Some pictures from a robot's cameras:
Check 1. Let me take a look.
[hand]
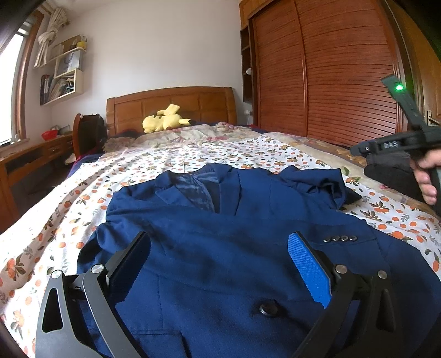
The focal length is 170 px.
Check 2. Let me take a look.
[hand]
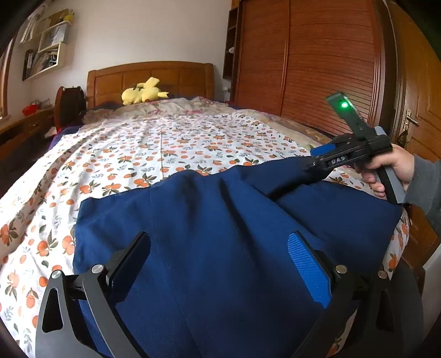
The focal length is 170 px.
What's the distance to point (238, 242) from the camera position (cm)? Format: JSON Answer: {"value_cm": 18.8}
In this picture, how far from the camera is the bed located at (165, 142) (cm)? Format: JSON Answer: {"value_cm": 56.9}
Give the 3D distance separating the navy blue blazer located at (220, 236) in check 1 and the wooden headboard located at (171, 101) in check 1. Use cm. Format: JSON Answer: {"value_cm": 178.1}
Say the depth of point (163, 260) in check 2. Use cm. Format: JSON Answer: {"value_cm": 17.3}
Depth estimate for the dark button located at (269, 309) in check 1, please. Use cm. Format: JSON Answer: {"value_cm": 12.6}
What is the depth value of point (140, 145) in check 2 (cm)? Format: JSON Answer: {"value_cm": 53.4}
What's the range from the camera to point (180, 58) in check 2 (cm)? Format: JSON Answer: {"value_cm": 153.6}
